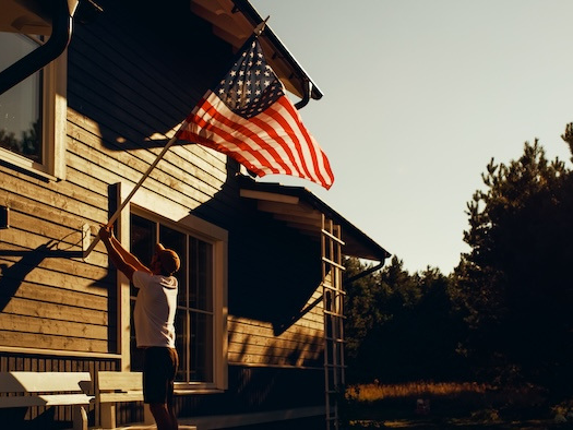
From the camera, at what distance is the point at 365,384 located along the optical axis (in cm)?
4570

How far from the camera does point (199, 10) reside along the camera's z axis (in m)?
11.5

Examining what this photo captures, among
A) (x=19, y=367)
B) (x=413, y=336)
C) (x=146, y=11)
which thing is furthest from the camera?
(x=413, y=336)

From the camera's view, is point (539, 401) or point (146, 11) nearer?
point (146, 11)

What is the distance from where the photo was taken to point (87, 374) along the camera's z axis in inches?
323

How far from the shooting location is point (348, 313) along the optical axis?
4929 cm

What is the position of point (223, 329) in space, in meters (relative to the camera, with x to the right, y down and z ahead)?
(-0.78, 1.40, 11.86)

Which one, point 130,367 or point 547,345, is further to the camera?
point 547,345

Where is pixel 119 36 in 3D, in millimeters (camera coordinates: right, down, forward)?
(-1702, -1819, 9855)

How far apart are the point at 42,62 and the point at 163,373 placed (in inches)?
177

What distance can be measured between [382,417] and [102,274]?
70.2 feet

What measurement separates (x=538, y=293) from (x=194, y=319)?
51.4 feet

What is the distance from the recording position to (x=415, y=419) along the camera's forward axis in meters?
27.7

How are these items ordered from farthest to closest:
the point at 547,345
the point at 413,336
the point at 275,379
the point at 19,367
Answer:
the point at 413,336
the point at 547,345
the point at 275,379
the point at 19,367

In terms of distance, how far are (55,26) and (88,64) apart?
236 inches

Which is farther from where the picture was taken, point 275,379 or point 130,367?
point 275,379

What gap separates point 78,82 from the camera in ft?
28.9

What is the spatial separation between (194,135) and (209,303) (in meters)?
4.02

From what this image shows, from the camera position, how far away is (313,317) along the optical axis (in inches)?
651

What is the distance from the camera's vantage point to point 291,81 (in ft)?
43.9

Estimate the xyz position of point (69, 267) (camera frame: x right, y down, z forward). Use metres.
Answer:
(-1.86, 0.45, 8.29)

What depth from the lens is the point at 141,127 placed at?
1023 cm

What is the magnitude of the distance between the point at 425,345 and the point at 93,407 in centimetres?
3868
